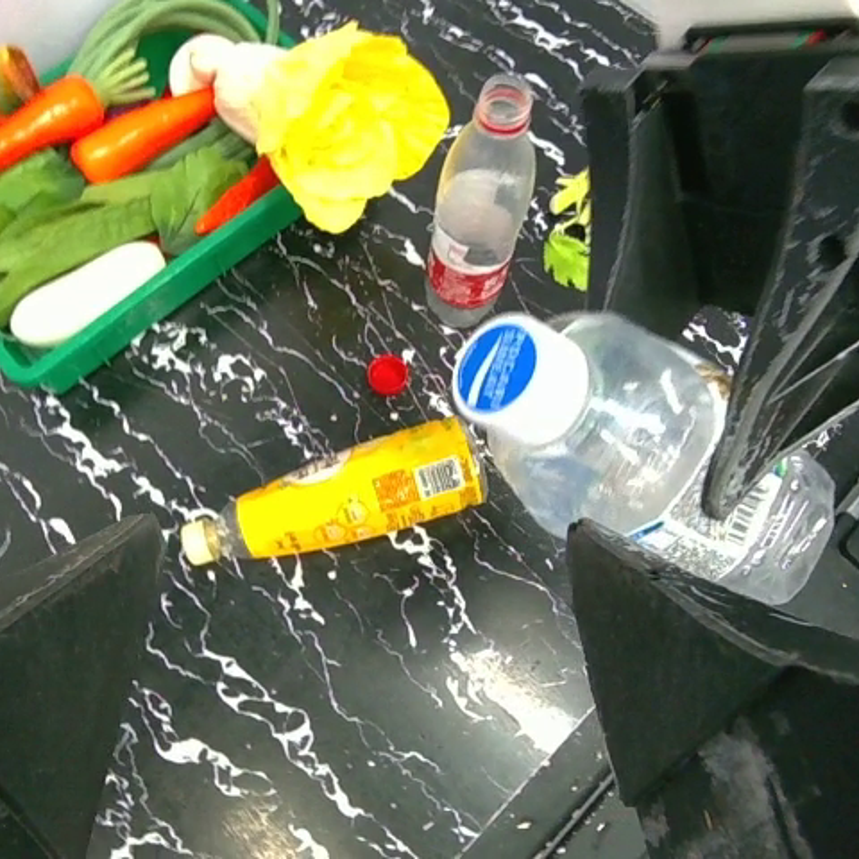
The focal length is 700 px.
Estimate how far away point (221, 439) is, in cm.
56.1
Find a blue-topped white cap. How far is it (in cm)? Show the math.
Location: (518, 374)
Opposite edges: (461, 351), (584, 404)
Size in pixels = sqrt((584 - 461)**2 + (404 - 351)**2) = 134 px
Physical size ~ 3.4 cm
Depth = focal length * physical size / size in pixels = 700 * 3.4 / 134 = 17.8 cm
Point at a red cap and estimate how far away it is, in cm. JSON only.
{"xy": [387, 367], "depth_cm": 57.4}
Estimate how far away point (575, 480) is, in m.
0.187
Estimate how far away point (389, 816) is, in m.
0.470
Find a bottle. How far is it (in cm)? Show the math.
Location: (485, 187)
Opposite edges: (438, 190), (527, 212)
Size in pixels = sqrt((527 - 438)**2 + (212 - 190)**2) = 92 px
Physical size ~ 6.1 cm
Depth = focal length * physical size / size in pixels = 700 * 6.1 / 92 = 46.4 cm
